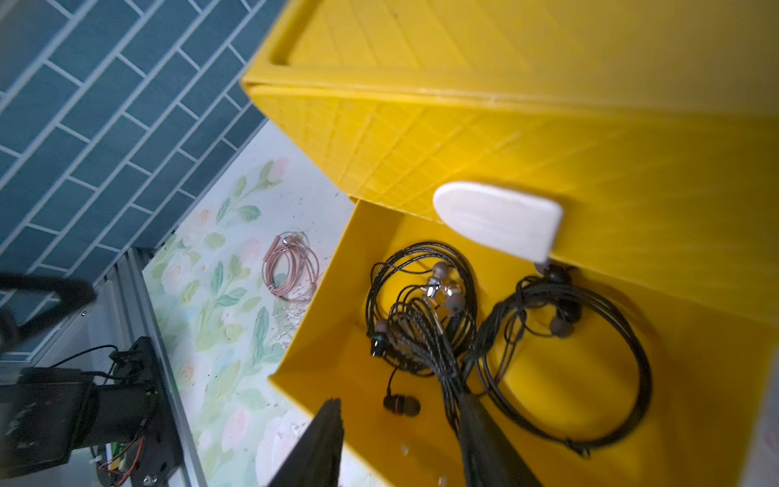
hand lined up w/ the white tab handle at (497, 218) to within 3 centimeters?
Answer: No.
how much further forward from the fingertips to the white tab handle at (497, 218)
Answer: ~1.0 centimeters.
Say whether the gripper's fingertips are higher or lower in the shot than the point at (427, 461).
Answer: Higher.
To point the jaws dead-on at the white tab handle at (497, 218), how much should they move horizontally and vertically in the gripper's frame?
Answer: Right 2.8 centimeters / up 6.1 centimeters.
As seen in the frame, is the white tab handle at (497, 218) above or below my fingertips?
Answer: Above.
